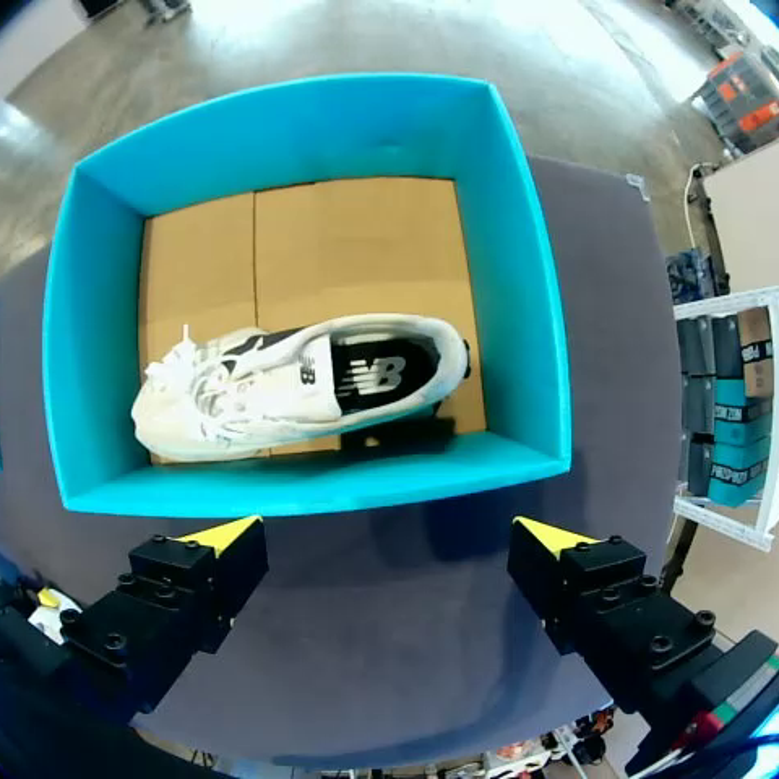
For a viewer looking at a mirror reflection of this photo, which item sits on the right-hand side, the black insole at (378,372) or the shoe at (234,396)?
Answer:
The shoe.
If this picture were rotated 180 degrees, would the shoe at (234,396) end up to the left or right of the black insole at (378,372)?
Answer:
Right.
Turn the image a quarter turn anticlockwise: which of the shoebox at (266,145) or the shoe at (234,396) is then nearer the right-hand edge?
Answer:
The shoe.
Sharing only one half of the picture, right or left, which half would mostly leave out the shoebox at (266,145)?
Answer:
Right.
